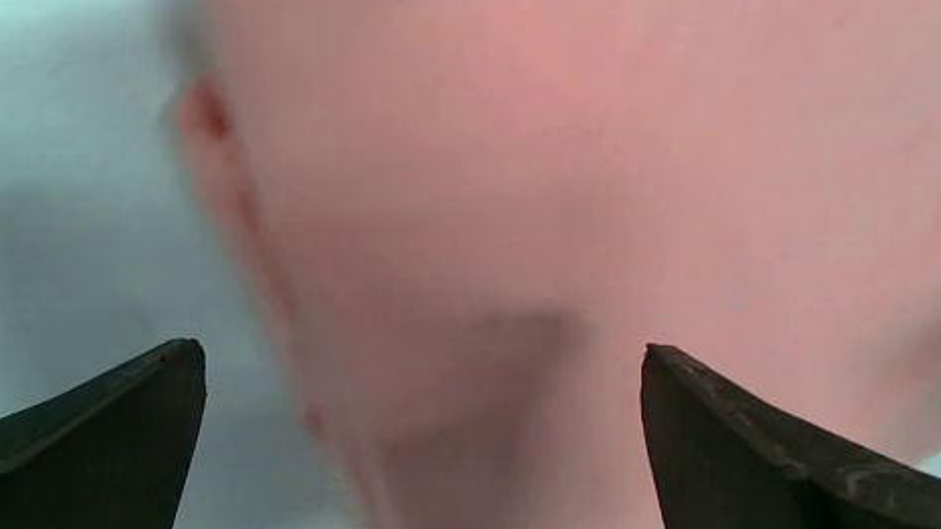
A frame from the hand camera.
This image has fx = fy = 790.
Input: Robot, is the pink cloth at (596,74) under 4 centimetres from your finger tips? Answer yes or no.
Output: No
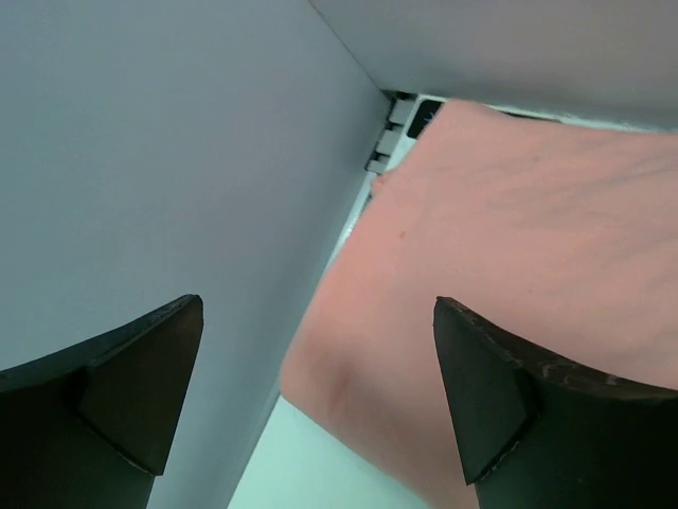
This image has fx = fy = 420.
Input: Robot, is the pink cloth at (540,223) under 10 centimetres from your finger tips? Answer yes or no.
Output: No
